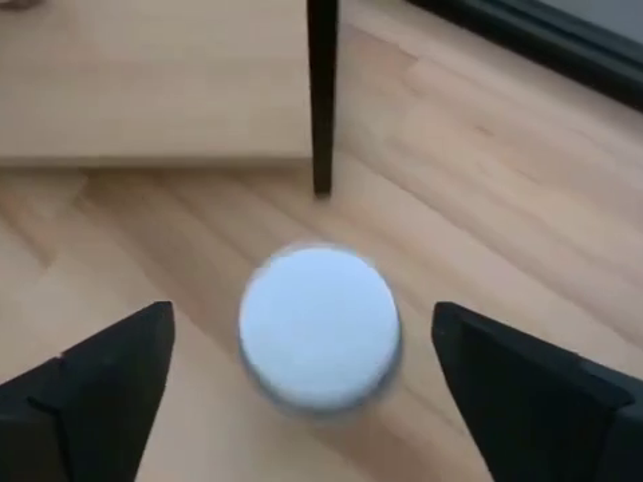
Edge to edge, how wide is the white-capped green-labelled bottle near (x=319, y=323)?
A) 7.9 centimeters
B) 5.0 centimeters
B
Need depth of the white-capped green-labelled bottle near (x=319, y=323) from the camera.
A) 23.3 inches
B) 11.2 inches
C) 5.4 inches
C
